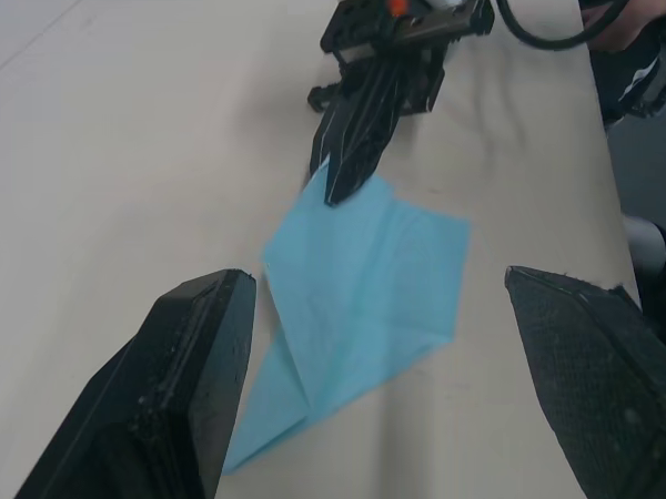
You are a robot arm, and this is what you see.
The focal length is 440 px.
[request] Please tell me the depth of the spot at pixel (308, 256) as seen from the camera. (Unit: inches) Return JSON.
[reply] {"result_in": 7.9}
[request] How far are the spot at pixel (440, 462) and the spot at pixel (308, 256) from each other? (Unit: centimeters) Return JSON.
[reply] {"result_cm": 10.0}
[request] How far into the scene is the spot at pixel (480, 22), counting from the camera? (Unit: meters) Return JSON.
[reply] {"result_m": 0.177}
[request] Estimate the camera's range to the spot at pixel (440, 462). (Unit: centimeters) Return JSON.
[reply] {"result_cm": 15.5}
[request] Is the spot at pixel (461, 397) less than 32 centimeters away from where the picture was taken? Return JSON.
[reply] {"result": true}
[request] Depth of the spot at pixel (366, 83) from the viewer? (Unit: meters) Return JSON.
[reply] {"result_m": 0.210}
